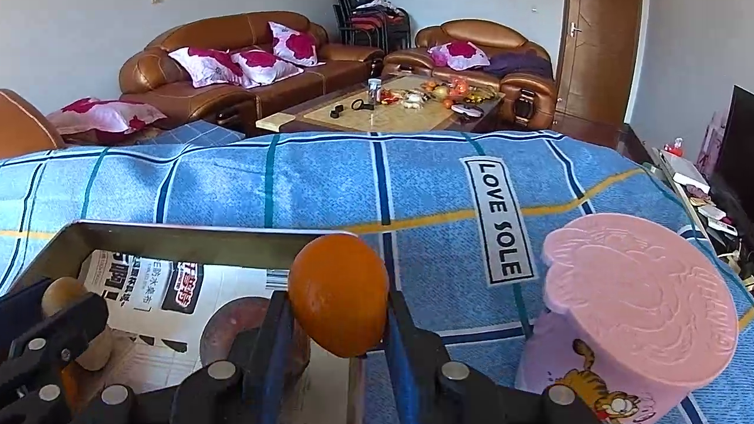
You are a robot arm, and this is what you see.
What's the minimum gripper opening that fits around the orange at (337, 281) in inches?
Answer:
approx. 1.2 inches
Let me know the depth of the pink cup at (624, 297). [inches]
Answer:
approx. 3.9 inches
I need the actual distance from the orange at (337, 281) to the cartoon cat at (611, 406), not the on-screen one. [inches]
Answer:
approx. 4.5 inches
